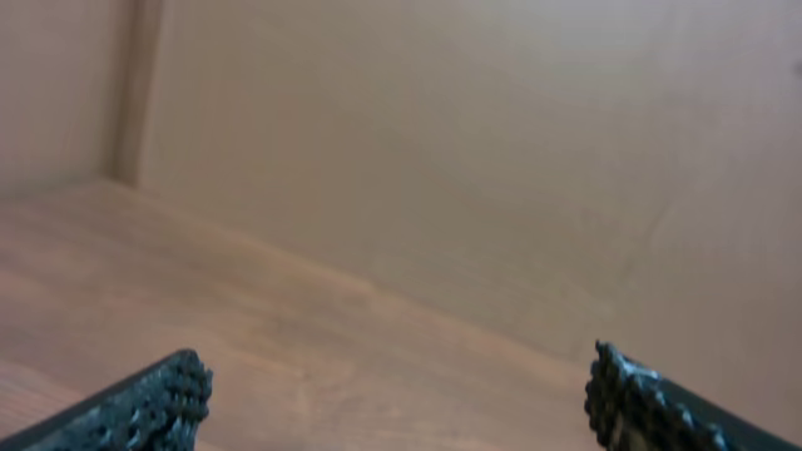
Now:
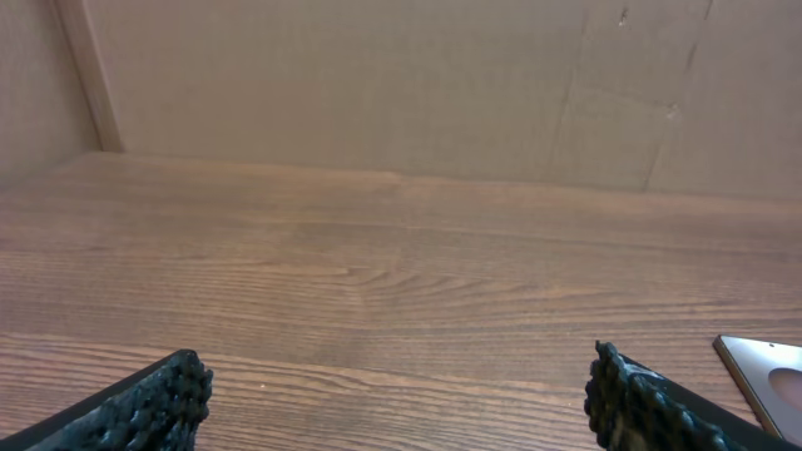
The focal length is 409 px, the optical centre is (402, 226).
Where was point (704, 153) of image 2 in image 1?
[626, 344]
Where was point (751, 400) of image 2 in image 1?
out of view
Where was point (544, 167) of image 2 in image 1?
[495, 316]
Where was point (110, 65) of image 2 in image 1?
[154, 118]
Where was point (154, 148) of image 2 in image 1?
[162, 194]
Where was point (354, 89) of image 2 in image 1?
[355, 205]
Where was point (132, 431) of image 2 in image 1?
on the gripper
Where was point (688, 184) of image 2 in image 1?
hidden
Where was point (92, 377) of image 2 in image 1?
hidden
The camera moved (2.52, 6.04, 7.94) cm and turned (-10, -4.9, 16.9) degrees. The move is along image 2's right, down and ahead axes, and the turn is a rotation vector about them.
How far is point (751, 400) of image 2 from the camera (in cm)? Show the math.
Match in image 1: out of view, so can't triangulate
Depth by eye ≈ 28.8 cm
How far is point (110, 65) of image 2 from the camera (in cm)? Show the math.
Match in image 1: (154, 118)
Lens distortion: small
With the camera's turn undone = (154, 118) rotated by (10, 4.9, -16.9) degrees = (159, 120)
Disparity in y = 120 − 65 = 55 px
Pixels from centre = 120 − 226 = -106 px
Depth = (focal length × move down − pixels from centre × move ahead) ÷ disparity = (409 × 6.04 − (-106) × 7.94) ÷ 55 = (2470.36 − (-841.64)) ÷ 55 = 3312 ÷ 55 = 60.2 cm
